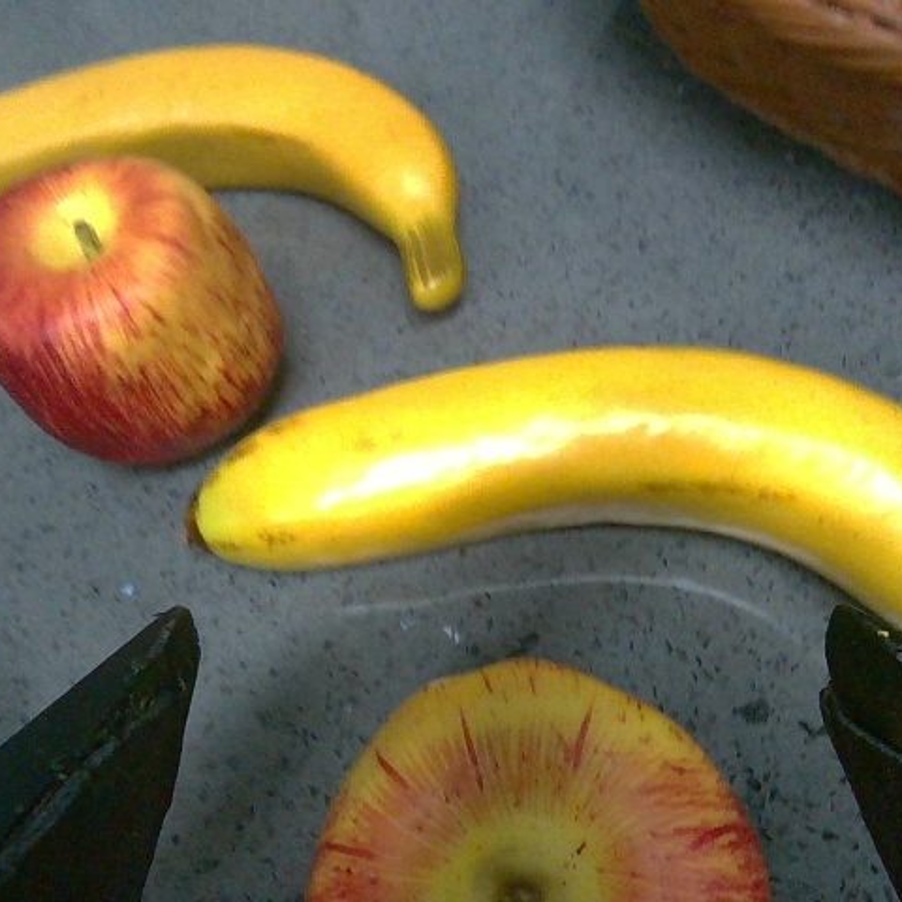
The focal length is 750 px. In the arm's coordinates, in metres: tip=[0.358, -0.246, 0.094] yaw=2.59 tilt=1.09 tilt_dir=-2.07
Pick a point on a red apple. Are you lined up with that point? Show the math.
Red apple: at (534, 810)
Going straight down, the gripper lands at: (494, 655)
Offset right in the picture ≈ 0.005 m
Offset up in the picture ≈ -0.022 m
Picture right, in the arm's axes = (cos(yaw), sin(yaw)) = (cos(2.59), sin(2.59)) = (-0.852, 0.524)
Picture up, in the arm's axes = (-sin(yaw), cos(yaw)) = (-0.524, -0.852)
Move = offset right × picture right + offset up × picture up = 0.005 × (-0.852, 0.524) + (-0.022) × (-0.524, -0.852) = (0.007, 0.021) m
New position = tip + move = (0.358, -0.246) + (0.007, 0.021) = (0.365, -0.225) m
Length of the move = √(0.007² + 0.021²) = 0.022 m
Lined up (within 0.02 m)? 0.022 ≥ 0.02, so no
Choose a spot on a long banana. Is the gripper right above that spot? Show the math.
Long banana: at (621, 461)
Going straight down, the gripper lands at: (494, 655)
Offset right in the picture ≈ 0.029 m
Offset up in the picture ≈ 0.048 m
Picture right, in the arm's axes = (cos(yaw), sin(yaw)) = (cos(2.59), sin(2.59)) = (-0.852, 0.524)
Picture up, in the arm's axes = (-sin(yaw), cos(yaw)) = (-0.524, -0.852)
Move = offset right × picture right + offset up × picture up = 0.029 × (-0.852, 0.524) + 0.048 × (-0.524, -0.852) = (-0.050, -0.026) m
New position = tip + move = (0.358, -0.246) + (-0.050, -0.026) = (0.308, -0.272) m
Length of the move = √((-0.050)² + (-0.026)²) = 0.056 m
Lined up (within 0.02 m)? 0.056 ≥ 0.02, so no
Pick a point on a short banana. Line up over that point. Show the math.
Short banana: at (188, 121)
Going straight down, the gripper lands at: (494, 655)
Offset right in the picture ≈ -0.085 m
Offset up in the picture ≈ 0.171 m
Picture right, in the arm's axes = (cos(yaw), sin(yaw)) = (cos(2.59), sin(2.59)) = (-0.852, 0.524)
Picture up, in the arm's axes = (-sin(yaw), cos(yaw)) = (-0.524, -0.852)
Move = offset right × picture right + offset up × picture up = -0.085 × (-0.852, 0.524) + 0.171 × (-0.524, -0.852) = (-0.017, -0.190) m
New position = tip + move = (0.358, -0.246) + (-0.017, -0.190) = (0.341, -0.436) m
Length of the move = √((-0.017)² + (-0.190)²) = 0.191 m
Lined up to begin with (within 0.02 m)? 0.191 ≥ 0.02, so no
